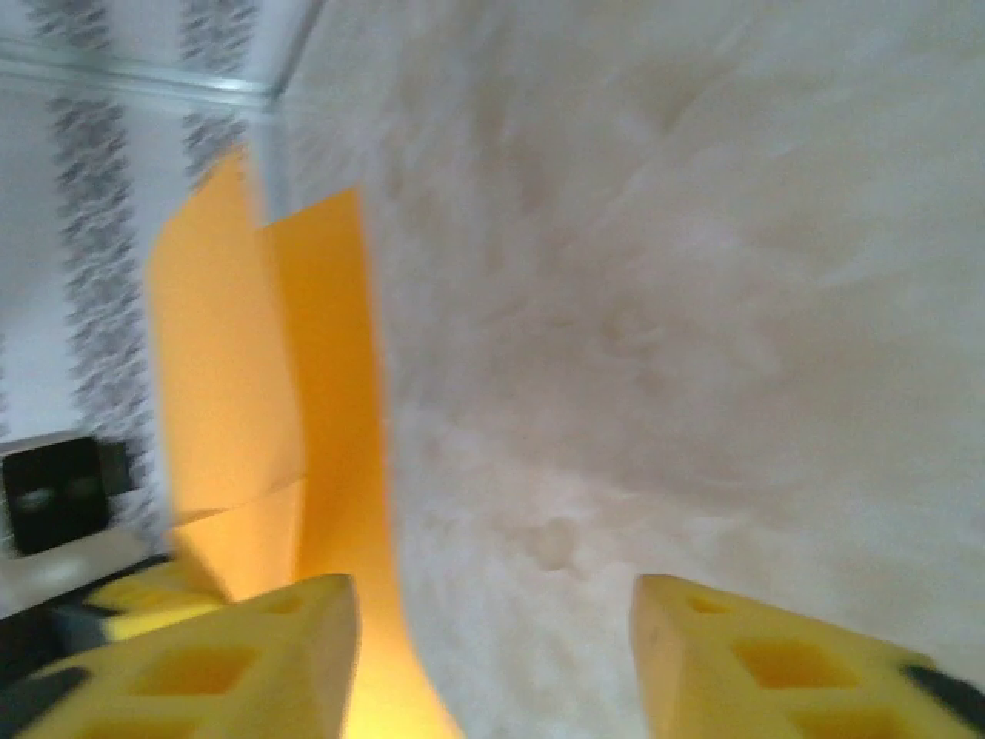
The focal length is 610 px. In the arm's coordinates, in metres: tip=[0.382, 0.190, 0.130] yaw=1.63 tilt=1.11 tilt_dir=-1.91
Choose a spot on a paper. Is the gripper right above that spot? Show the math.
Paper: pixel (268, 385)
Spot straight below the gripper: (909, 494)
Gap right in the image ≈ -0.106 m
Gap up in the image ≈ 0.025 m
Image right, in the arm's axes = (cos(yaw), sin(yaw)) = (cos(1.63), sin(1.63)) = (-0.059, 0.998)
Image up, in the arm's axes = (-sin(yaw), cos(yaw)) = (-0.998, -0.059)
Move = gap right · image right + gap up · image up = -0.106 · (-0.059, 0.998) + 0.025 · (-0.998, -0.059) = (-0.019, -0.107) m
Target = tip + move = (0.382, 0.190) + (-0.019, -0.107) = (0.363, 0.083) m
Distance to move = √((-0.019)² + (-0.107)²) = 0.109 m
Lined up (within 0.02 m)? 0.109 ≥ 0.02, so no
